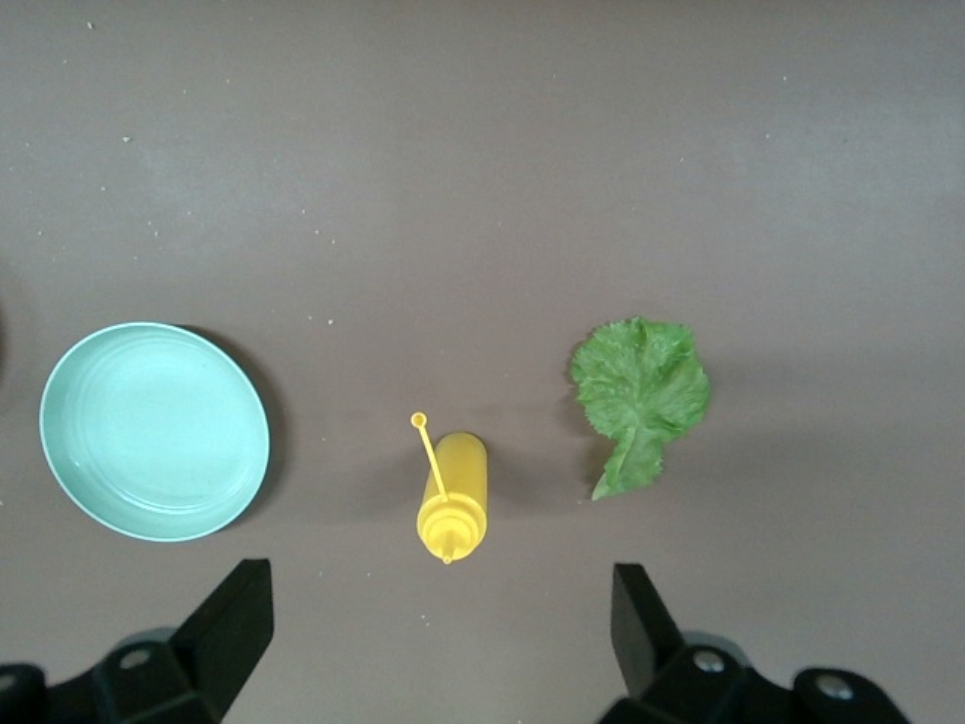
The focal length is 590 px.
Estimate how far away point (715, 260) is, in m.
0.499
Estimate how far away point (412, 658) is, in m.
0.571
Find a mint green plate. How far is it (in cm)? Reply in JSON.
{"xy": [153, 418], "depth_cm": 51.9}
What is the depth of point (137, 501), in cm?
53.1
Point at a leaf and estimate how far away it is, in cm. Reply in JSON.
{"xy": [638, 373], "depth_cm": 50.6}
